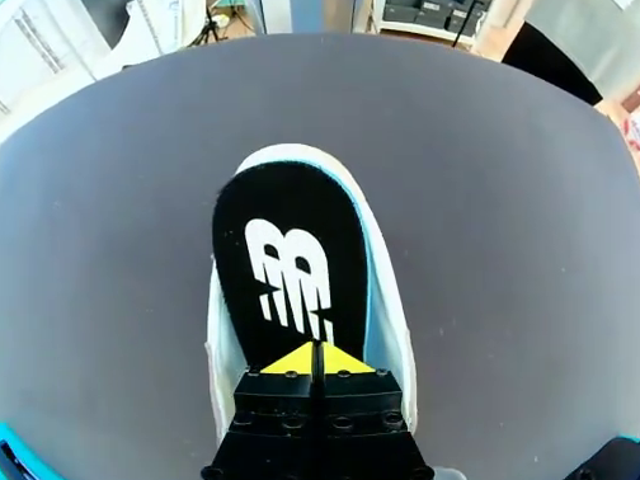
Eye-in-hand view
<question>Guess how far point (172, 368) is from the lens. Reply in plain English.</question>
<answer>From the viewpoint of this photo, point (172, 368) is 178mm away.</answer>
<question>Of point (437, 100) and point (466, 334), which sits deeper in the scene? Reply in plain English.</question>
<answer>Ranking point (437, 100) and point (466, 334) by depth, the farther comes out as point (437, 100).</answer>
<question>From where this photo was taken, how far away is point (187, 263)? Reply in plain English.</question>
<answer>Looking through the camera, point (187, 263) is about 203mm away.</answer>
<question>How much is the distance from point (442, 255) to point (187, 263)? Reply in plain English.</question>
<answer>The straight-line distance between point (442, 255) and point (187, 263) is 211mm.</answer>
